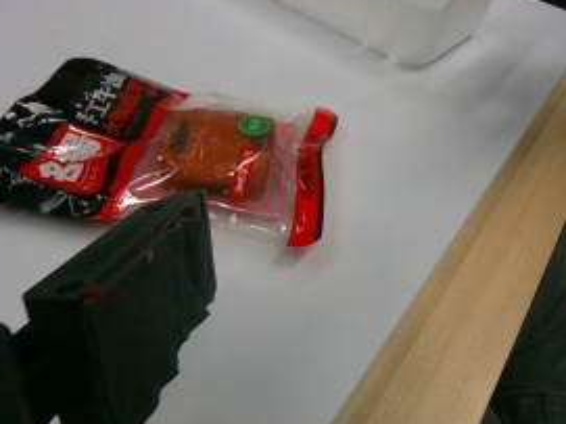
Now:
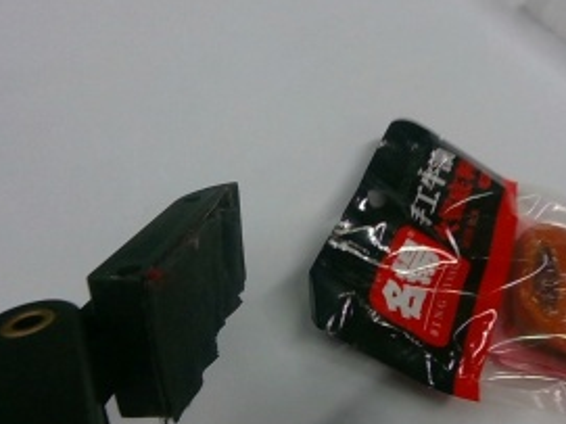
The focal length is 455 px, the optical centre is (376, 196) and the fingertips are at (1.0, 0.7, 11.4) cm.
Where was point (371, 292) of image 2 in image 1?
[25, 167]
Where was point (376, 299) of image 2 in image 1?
[30, 172]
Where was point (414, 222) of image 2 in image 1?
[79, 123]
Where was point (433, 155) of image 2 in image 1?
[106, 78]
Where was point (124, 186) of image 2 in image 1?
out of view
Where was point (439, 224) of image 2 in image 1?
[107, 123]
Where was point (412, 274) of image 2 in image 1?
[74, 156]
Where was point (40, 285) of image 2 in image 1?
out of view
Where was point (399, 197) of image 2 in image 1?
[67, 108]
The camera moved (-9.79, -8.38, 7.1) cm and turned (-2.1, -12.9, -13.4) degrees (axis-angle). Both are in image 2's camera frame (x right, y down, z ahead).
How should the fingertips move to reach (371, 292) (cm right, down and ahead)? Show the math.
In image 1: (25, 167)
Lens distortion: small
Without the rotation = (25, 167) rotated by (2.1, 12.9, 13.4) degrees = (179, 95)
Shift in y = 95 - 292 = -197 px
Pixels from centre = 95 - 196 = -101 px
Depth = (focal length * move down - pixels from centre * move ahead) / shift = (455 * (-8.38) - (-101) * 7.1) / (-197) = (-3812.9 - (-717.1)) / (-197) = -3095.8 / (-197) = 15.7 cm
Right of the camera = (x - centre x) * depth / focal length = (371 - 376) * 15.7 / 455 = -0.2 cm
Down from the camera = (y - centre y) * depth / focal length = (292 - 196) * 15.7 / 455 = 3.3 cm
Offset = (right, down, depth) - fingertips = (-0.2, 3.3, 15.7) - (1.0, 0.7, 11.4) = (-1.2, 2.6, 4.3) cm
Would closing now pinch that exact spot? no
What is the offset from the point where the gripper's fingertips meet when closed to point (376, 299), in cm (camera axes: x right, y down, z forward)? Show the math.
In image 1: (30, 172)
Lens distortion: small
Without the rotation = (30, 172) rotated by (2.1, 12.9, 13.4) degrees = (182, 100)
Shift in y = 100 - 299 = -199 px
Pixels from centre = 100 - 196 = -96 px
Depth = (focal length * move down - pixels from centre * move ahead) / shift = (455 * (-8.38) - (-96) * 7.1) / (-199) = (-3812.9 - (-681.6)) / (-199) = -3131.3 / (-199) = 15.7 cm
Right of the camera = (x - centre x) * depth / focal length = (376 - 376) * 15.7 / 455 = 0.0 cm
Down from the camera = (y - centre y) * depth / focal length = (299 - 196) * 15.7 / 455 = 3.6 cm
Offset = (right, down, depth) - fingertips = (0.0, 3.6, 15.7) - (1.0, 0.7, 11.4) = (-1.0, 2.9, 4.3) cm
Would closing now pinch that exact spot? no
